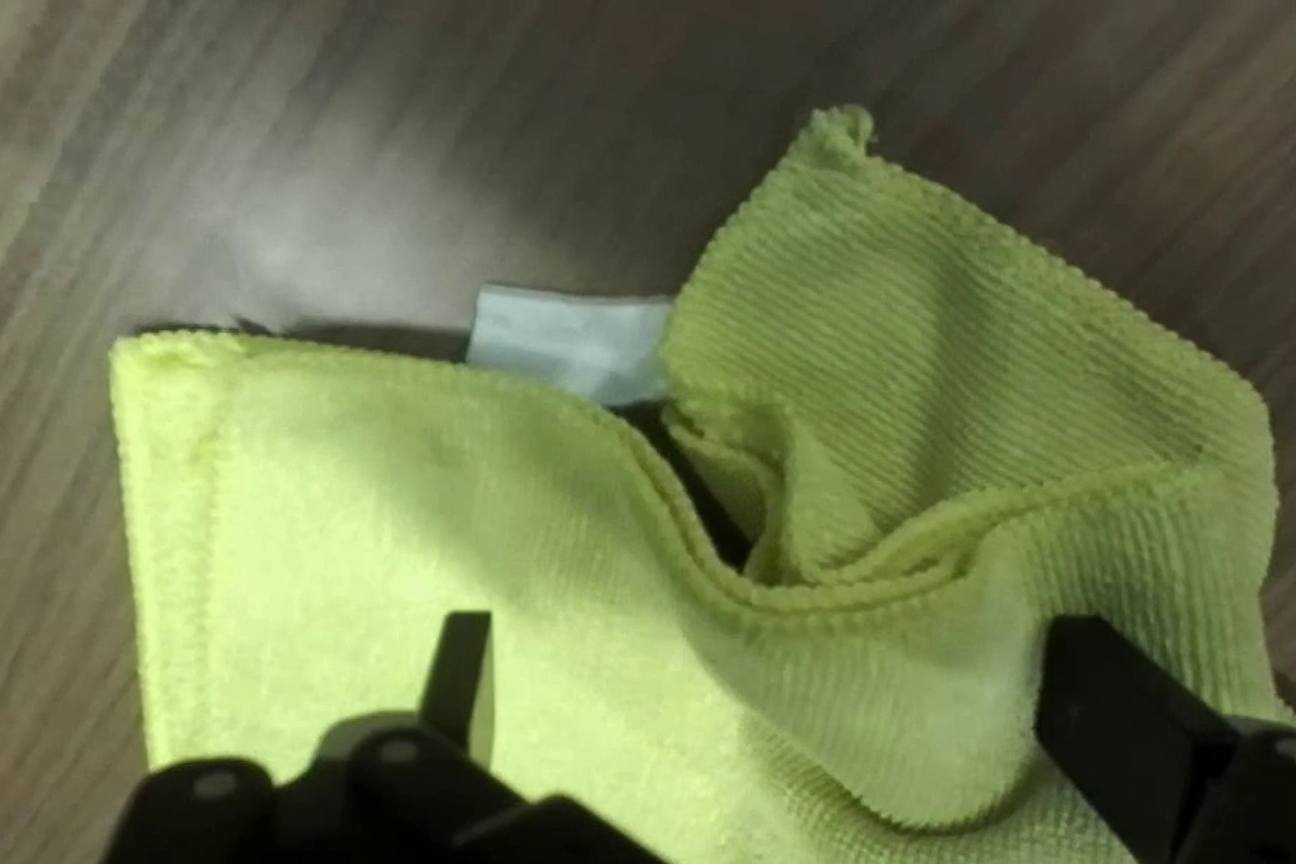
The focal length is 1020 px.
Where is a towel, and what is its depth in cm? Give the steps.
Pixel: (980, 456)
Endpoints: (122, 464), (1273, 521)
Size in the image = √((1273 - 122)² + (521 - 464)²) = 1152 px
Actual size ≈ 18.3 cm
Distance from the camera = focal length · actual size / size in the image = 1020 · 18.3 / 1152 = 16.2 cm
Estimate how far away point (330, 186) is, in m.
0.17
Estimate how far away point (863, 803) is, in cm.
17.1
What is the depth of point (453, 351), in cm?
17.8
